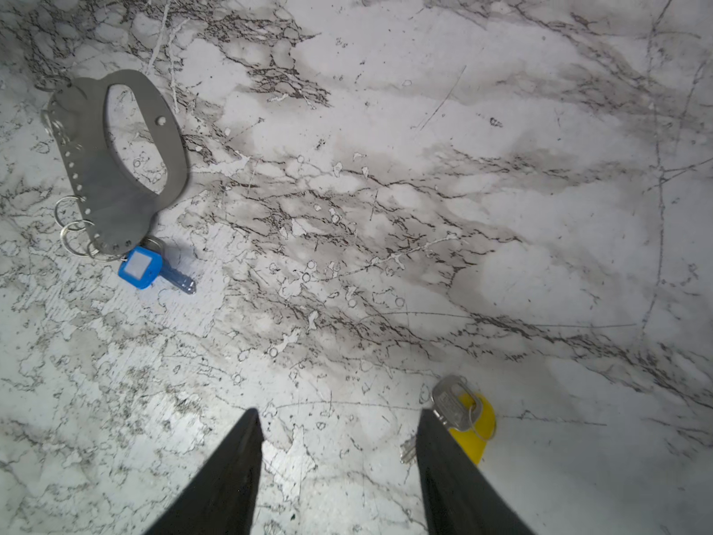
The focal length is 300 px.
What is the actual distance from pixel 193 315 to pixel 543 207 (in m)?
0.23

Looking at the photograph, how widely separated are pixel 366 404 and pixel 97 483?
17.0 cm

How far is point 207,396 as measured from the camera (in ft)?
0.60

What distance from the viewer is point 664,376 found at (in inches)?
6.76

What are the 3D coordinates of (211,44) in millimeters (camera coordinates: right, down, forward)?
(-113, -162, 221)

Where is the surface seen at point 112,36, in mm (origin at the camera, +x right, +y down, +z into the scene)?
(-200, -177, 228)

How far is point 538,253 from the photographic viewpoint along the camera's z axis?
185 millimetres

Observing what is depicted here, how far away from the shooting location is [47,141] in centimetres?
21.6

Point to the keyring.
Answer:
(110, 195)

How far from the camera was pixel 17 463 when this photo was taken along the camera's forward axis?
181 millimetres

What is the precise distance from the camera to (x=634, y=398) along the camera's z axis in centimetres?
17.1

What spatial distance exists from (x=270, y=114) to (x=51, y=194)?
173 millimetres

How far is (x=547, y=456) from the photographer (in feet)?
0.55

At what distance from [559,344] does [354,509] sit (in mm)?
144

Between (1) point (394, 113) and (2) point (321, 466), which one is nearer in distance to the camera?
(2) point (321, 466)

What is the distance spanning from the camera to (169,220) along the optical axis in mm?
200

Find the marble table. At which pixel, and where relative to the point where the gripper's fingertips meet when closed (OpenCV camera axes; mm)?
(481, 185), offset (85, -97, 97)

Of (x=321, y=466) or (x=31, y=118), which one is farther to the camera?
(x=31, y=118)

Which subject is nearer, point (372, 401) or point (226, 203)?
point (372, 401)
